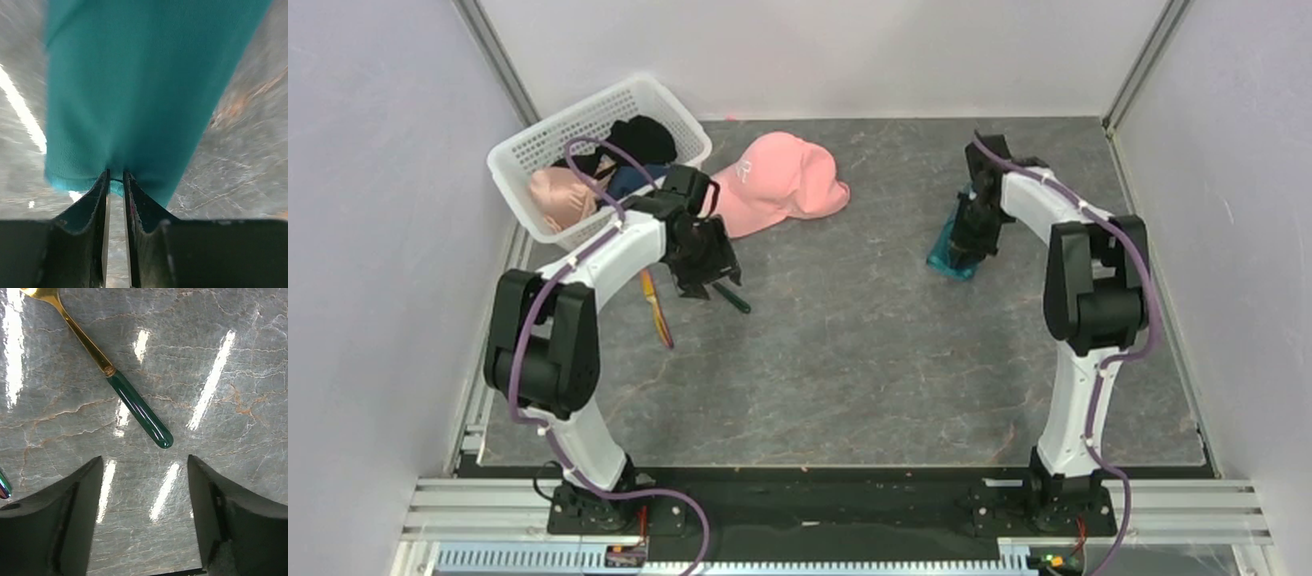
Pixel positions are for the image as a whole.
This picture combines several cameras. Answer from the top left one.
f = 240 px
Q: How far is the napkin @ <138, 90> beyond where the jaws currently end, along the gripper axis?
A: 0.018 m from the fingertips.
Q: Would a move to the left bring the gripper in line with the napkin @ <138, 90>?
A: No.
